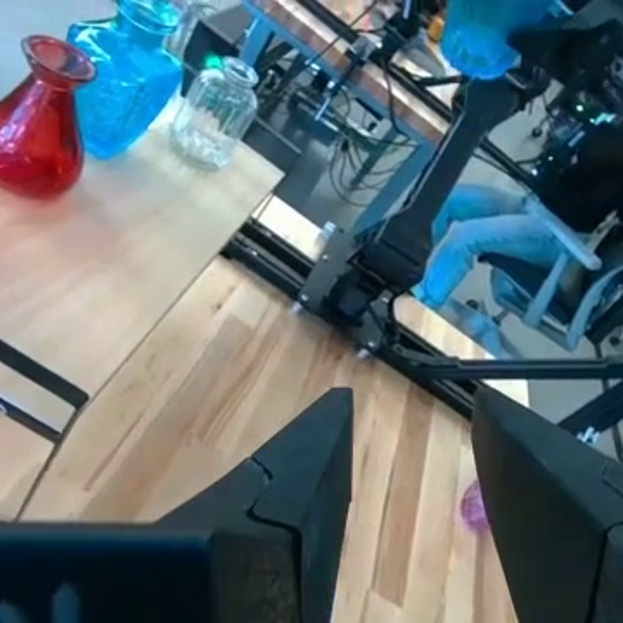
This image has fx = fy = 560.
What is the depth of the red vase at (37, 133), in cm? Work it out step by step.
True span ≈ 10.5 cm
Endpoints: (7, 187), (82, 54)
Span in pixels = √((82 − 7)² + (187 − 54)²) = 153 px
Depth = focal length × true span ÷ span in pixels = 560 × 10.5 ÷ 153 = 38.4 cm
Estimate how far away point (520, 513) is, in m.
0.083
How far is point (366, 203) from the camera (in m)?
2.850
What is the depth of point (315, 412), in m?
0.092
